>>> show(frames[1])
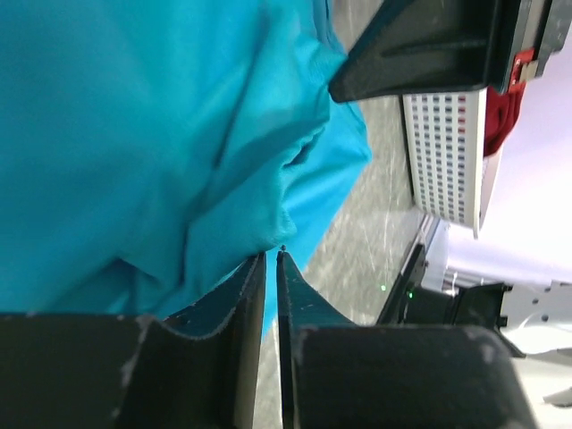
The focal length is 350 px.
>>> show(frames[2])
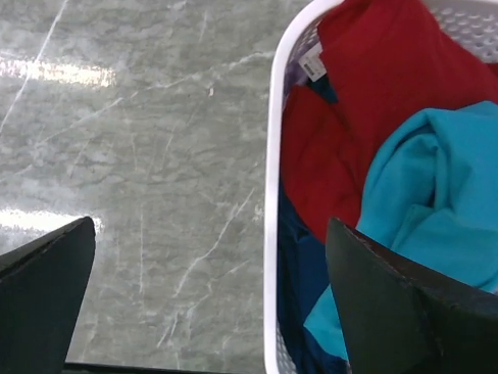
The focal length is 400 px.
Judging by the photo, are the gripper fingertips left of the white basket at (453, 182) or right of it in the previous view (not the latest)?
Left

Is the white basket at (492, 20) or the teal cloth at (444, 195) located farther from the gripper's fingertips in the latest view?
The white basket

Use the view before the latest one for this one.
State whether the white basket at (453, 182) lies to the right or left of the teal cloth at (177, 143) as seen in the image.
Right

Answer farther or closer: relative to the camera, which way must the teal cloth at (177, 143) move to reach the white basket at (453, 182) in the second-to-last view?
Farther

